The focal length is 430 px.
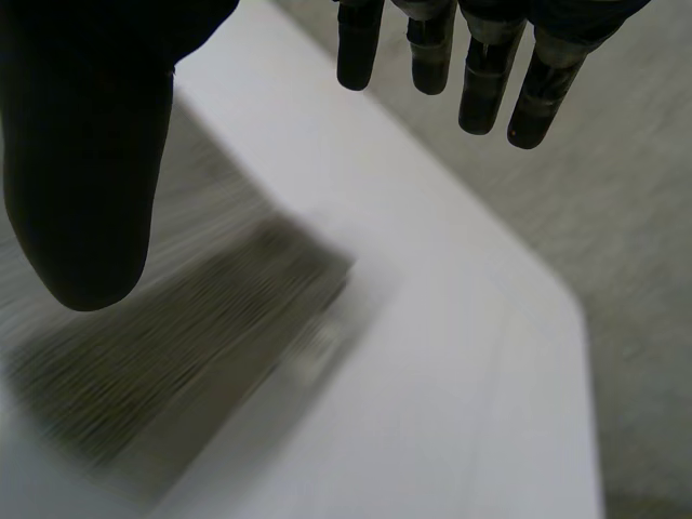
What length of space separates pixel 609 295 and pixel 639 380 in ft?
0.486

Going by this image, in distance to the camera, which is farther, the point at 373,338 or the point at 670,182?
the point at 670,182

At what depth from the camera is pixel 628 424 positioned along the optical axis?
0.665 m

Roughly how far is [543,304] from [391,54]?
0.388 meters

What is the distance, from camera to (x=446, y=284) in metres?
0.415

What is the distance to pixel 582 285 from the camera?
0.607m

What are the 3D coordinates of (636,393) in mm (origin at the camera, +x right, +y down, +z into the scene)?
(445, 207, 638)

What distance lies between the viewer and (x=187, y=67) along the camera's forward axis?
14.37 inches

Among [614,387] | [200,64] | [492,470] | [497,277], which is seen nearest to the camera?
[492,470]

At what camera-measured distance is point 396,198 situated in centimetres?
45.7

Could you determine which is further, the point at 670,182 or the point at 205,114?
the point at 670,182

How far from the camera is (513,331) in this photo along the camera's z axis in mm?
437

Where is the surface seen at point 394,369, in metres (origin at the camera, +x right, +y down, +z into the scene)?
(0.037, 0.081, 0.304)

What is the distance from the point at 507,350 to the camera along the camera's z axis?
40.5cm

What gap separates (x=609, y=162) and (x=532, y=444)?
37.9 centimetres

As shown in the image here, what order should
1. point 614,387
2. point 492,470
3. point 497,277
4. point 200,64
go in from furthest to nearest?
point 614,387, point 497,277, point 200,64, point 492,470

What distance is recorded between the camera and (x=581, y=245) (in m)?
0.585

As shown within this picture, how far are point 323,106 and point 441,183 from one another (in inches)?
7.44

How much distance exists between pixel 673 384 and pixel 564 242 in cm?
26.5

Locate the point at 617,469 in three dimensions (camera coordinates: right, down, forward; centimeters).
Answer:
(46.1, 35.8, 70.5)

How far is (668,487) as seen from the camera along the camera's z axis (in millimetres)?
680

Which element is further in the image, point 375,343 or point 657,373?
point 657,373

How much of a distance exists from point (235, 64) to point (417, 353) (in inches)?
12.83
